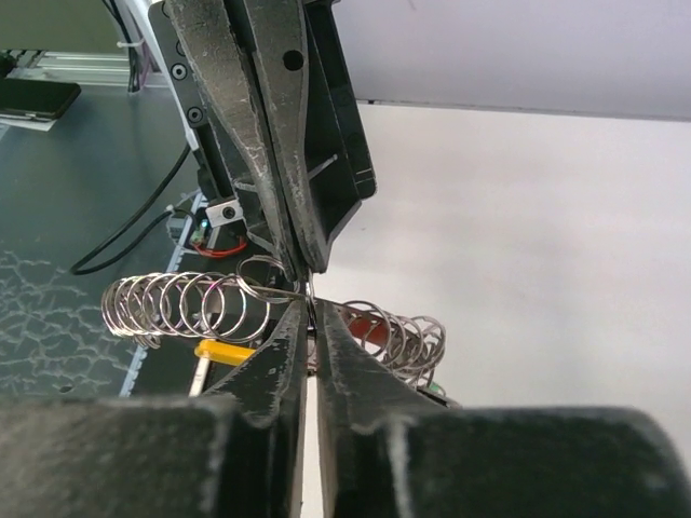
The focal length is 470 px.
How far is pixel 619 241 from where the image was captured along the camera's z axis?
55.2cm

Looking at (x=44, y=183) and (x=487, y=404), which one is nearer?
(x=487, y=404)

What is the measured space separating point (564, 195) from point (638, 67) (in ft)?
0.822

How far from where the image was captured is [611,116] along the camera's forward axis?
74.2 cm

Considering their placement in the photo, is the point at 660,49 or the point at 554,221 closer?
the point at 554,221

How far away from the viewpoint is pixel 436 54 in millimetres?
689

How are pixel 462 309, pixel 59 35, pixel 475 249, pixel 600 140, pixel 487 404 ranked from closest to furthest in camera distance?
pixel 487 404
pixel 462 309
pixel 475 249
pixel 600 140
pixel 59 35

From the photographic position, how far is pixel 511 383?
1.510 feet

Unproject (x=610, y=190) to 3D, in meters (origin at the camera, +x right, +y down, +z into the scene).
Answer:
(0.329, -0.085, 0.595)

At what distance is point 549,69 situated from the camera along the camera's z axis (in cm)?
68.8

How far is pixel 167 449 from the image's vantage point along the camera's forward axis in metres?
0.031

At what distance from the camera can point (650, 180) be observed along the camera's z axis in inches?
23.73

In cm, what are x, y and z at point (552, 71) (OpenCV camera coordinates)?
(30.0, -27.3, 69.2)

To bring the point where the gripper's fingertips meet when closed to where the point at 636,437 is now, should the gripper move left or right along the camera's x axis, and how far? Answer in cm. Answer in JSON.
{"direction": "right", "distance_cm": 3.2}

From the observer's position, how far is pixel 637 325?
493 millimetres

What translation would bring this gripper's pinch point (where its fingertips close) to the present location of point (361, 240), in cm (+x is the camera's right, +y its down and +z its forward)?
(2.9, -4.0, 40.8)

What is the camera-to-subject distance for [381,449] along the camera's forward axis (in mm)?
34

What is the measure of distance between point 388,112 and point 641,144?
1.121 feet

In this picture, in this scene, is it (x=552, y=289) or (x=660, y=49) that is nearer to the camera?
(x=552, y=289)

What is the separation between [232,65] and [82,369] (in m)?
0.418

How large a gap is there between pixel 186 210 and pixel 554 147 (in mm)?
493

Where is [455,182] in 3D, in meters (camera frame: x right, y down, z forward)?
(0.139, -0.098, 0.605)

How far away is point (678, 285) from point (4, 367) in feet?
2.378

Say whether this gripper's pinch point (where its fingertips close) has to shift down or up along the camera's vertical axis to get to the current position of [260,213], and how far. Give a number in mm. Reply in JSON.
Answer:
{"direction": "up", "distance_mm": 37}

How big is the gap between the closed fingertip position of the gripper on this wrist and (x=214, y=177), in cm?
9.6

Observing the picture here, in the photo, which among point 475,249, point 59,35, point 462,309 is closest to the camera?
point 462,309

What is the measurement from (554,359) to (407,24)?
48.3 cm
